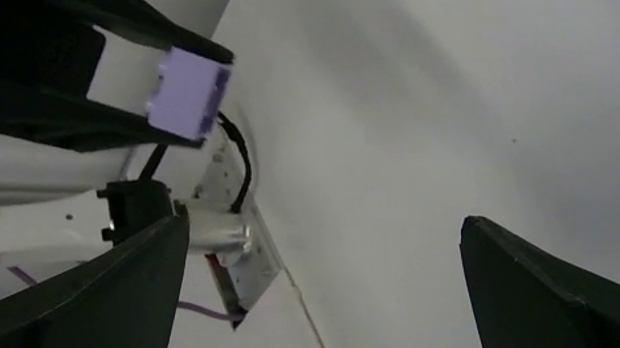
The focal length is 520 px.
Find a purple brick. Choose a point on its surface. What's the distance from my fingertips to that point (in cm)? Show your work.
Where the fingertips would meet: pixel (323, 226), depth ≈ 14.9 cm
Purple brick: pixel (191, 91), depth ≈ 20.3 cm
Forward = object depth - fingertip depth = 20.3 - 14.9 = 5.4 cm
Right of the fingertips ≈ -5.2 cm
Down from the fingertips ≈ -4.4 cm
Straight-line distance = √(forward² + right² + down²) = √(5.4² + (-5.2)² + (-4.4)²) = 8.7 cm
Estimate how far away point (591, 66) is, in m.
0.345
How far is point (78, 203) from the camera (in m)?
0.515
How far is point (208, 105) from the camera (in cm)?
20.5
